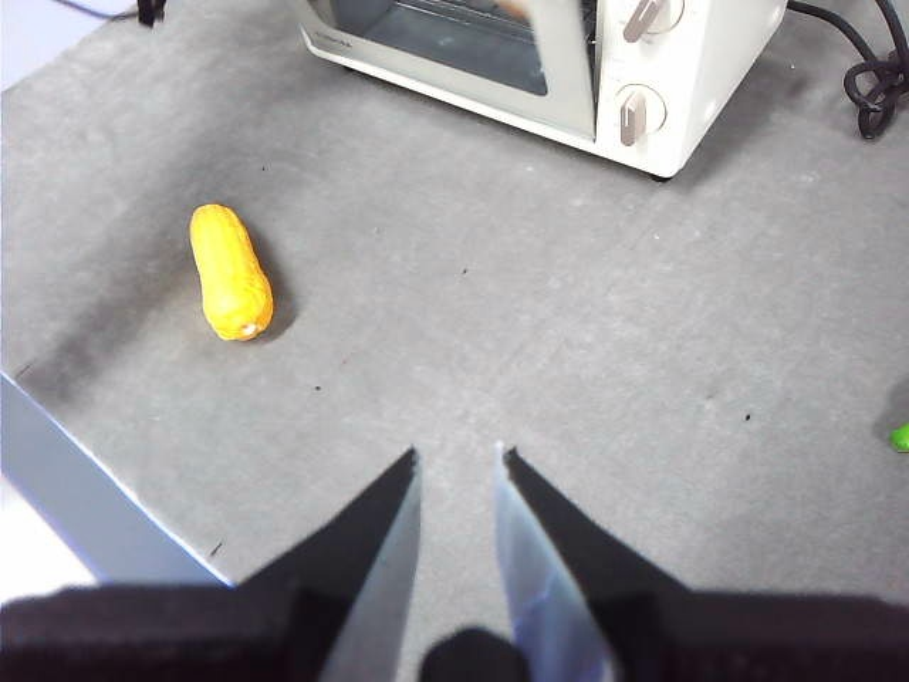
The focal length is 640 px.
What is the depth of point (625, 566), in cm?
8.6
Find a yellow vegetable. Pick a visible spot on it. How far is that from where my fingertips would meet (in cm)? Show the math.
Where the fingertips would meet: pixel (465, 462), depth: about 13.4 cm
Yellow vegetable: pixel (237, 306), depth: about 43.2 cm
Ahead = object depth - fingertip depth = 43.2 - 13.4 = 29.8 cm
Right of the fingertips: about -15.3 cm
Down from the fingertips: about -4.8 cm
Straight-line distance = sqrt(ahead^2 + right^2 + down^2) = sqrt(29.8^2 + (-15.3)^2 + (-4.8)^2) = 33.8 cm
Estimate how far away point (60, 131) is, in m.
0.61
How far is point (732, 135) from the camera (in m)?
0.51
